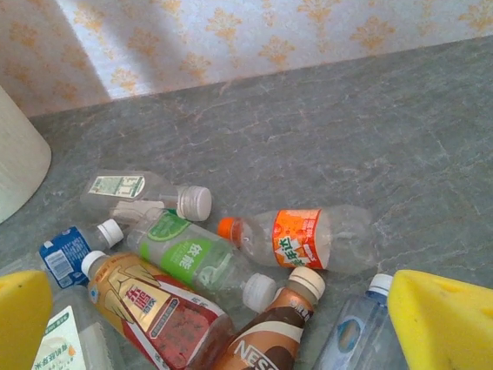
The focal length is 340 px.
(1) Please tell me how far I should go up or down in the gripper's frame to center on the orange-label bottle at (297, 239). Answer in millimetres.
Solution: Move the gripper 128mm down.
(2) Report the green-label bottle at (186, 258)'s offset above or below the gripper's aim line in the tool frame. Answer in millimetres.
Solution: The TCP, moving up or down in gripper coordinates to center on the green-label bottle at (186, 258), needs to go 157mm down.
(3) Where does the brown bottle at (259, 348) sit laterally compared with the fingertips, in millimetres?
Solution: Looks like 31mm to the right.
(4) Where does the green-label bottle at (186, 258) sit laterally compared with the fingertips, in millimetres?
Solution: Looks like 31mm to the left.
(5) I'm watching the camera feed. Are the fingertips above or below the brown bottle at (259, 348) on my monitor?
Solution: The fingertips appear above the brown bottle at (259, 348) in the image.
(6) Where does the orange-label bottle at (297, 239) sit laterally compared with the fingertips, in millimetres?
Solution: Looks like 71mm to the right.
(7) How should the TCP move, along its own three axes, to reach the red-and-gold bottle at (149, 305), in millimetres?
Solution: It's 61mm to the left, 173mm down and 142mm forward in the gripper's frame.
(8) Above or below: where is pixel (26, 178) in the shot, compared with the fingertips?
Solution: In the shot, pixel (26, 178) is above the fingertips.
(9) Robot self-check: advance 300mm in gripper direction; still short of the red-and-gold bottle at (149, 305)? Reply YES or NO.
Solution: NO
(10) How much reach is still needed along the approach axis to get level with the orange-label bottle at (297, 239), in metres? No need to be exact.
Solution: Approximately 0.17m.
